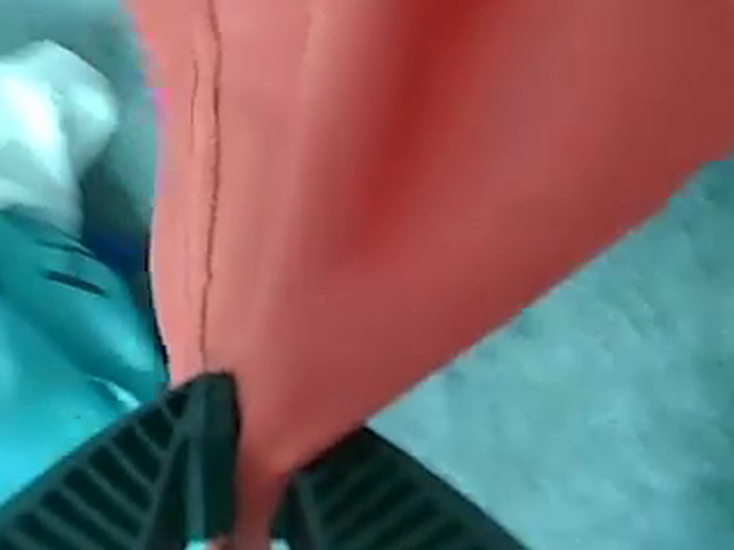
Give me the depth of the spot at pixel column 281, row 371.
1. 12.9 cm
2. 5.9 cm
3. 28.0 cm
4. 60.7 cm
1.
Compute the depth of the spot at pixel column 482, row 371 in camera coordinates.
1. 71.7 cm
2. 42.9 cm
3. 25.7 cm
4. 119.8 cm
3.
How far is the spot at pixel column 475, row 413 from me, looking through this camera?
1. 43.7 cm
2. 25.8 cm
2.
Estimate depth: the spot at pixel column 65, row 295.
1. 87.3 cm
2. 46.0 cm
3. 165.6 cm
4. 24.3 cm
4.
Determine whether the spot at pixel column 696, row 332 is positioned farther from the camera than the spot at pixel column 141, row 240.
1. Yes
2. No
2.
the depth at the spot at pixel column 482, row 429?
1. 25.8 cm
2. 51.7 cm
1.
